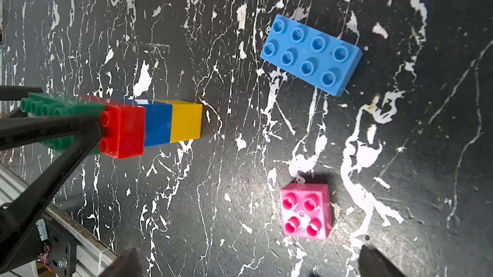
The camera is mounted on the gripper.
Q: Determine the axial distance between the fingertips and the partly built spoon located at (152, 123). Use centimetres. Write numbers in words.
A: eleven centimetres
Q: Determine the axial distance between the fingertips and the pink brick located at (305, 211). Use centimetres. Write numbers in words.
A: seven centimetres
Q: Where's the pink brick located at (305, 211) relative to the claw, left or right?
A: right
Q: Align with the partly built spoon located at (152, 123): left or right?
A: left
